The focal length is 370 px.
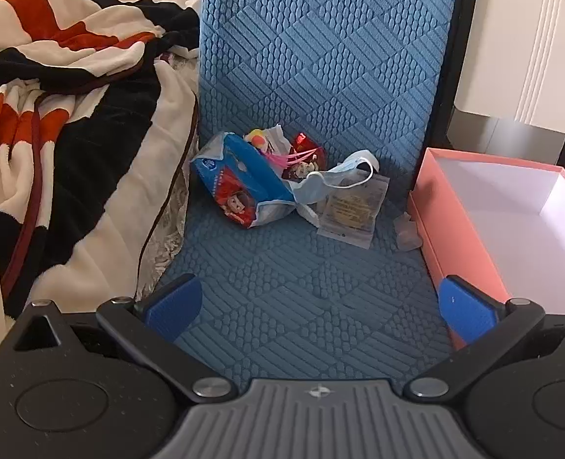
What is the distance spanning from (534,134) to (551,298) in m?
0.58

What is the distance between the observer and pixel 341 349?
1.349 ft

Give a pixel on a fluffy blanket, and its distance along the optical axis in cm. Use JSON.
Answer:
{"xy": [42, 80], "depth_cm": 40.4}

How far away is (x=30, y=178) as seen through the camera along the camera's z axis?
272 millimetres

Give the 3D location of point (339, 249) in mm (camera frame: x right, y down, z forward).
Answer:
(82, 29, 529)

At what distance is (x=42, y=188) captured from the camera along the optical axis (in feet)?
0.93

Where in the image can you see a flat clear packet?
[354,211]

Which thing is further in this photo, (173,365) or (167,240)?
(167,240)

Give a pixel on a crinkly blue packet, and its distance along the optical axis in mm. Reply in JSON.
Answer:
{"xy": [239, 188], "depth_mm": 541}

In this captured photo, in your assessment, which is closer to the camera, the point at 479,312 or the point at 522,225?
the point at 479,312

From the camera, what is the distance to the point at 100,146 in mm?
363

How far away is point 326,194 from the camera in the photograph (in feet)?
1.71

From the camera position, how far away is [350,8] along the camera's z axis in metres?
0.44

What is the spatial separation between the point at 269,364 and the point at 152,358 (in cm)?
33.8

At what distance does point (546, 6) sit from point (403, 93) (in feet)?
1.00

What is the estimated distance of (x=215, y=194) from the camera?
0.53m

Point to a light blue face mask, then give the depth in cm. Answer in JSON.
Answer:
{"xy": [347, 176], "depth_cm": 49.5}

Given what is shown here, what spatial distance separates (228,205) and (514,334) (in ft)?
1.61

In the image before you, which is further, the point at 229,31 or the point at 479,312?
the point at 229,31

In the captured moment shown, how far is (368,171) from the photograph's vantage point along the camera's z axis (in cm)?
51.9

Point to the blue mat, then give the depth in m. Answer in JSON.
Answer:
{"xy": [312, 306], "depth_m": 0.453}

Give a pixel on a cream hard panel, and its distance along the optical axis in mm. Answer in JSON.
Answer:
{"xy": [533, 31], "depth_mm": 428}

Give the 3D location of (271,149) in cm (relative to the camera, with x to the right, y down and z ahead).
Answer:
(-1.8, -12.2, 55.7)
